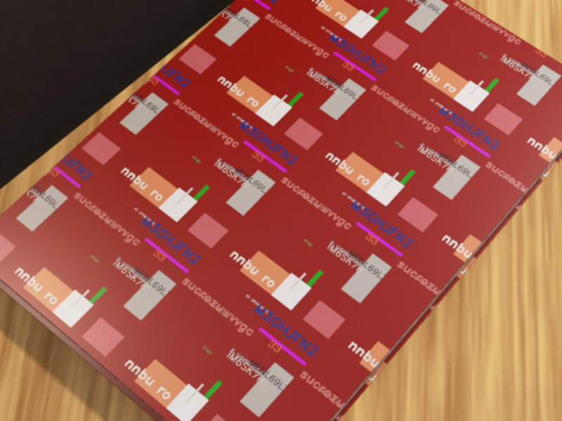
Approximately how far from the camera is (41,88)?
0.41 metres

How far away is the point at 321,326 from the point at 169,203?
0.07 meters

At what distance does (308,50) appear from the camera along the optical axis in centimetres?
44.3

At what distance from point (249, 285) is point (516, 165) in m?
0.11

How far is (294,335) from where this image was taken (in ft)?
1.27

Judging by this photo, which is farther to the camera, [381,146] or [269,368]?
[381,146]

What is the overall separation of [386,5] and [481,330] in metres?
0.14

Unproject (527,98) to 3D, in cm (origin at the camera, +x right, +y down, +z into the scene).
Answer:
(9.3, -4.2, 43.2)

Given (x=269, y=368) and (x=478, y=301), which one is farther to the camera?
(x=478, y=301)

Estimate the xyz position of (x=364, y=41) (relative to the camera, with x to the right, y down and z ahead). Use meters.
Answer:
(0.033, -0.066, 0.445)

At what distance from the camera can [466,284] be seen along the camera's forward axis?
1.348 ft

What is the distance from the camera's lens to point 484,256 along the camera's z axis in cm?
41.6

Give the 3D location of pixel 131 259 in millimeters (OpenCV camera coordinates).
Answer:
(-52, 17, 400)

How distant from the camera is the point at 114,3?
40.9cm

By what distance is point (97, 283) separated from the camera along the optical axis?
1.299ft

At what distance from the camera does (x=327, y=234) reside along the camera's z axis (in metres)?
0.41

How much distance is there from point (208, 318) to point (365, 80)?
0.372 ft

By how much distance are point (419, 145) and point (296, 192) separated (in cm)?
4.9

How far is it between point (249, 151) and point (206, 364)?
84 millimetres

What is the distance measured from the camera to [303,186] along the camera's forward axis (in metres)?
0.41
